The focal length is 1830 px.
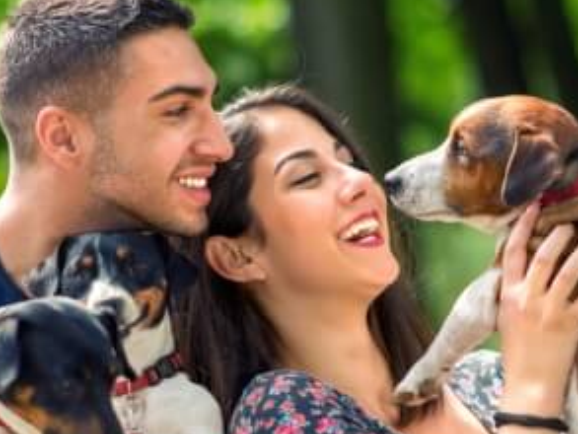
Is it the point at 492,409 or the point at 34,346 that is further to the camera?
the point at 492,409

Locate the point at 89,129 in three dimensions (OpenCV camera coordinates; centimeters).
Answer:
(-39, -17, 363)

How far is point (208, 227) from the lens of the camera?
3827 mm

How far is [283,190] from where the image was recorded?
3.75 m

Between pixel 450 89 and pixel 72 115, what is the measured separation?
426 inches

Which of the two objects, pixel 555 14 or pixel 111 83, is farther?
pixel 555 14

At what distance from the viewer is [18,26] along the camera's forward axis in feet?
12.4

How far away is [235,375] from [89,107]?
63 cm

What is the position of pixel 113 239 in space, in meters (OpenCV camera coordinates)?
(-0.34, 0.04, 3.50)

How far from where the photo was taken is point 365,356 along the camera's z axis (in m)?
3.84

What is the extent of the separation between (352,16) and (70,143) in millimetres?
5522

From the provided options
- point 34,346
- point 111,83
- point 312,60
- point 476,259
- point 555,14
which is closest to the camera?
point 34,346

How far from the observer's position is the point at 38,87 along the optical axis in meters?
3.71

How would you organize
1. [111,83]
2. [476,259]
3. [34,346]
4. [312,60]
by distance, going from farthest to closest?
[476,259] > [312,60] > [111,83] > [34,346]

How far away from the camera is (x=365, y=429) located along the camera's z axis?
3436mm

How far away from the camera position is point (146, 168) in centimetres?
359

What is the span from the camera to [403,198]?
3.97m

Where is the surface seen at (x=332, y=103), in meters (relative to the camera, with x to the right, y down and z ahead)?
(0.21, -0.54, 8.78)

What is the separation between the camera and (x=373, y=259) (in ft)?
12.1

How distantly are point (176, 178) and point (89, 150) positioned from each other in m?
0.19

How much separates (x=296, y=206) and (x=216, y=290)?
0.92ft

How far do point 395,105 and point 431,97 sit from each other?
15.2 ft

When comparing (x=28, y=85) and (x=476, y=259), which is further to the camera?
(x=476, y=259)
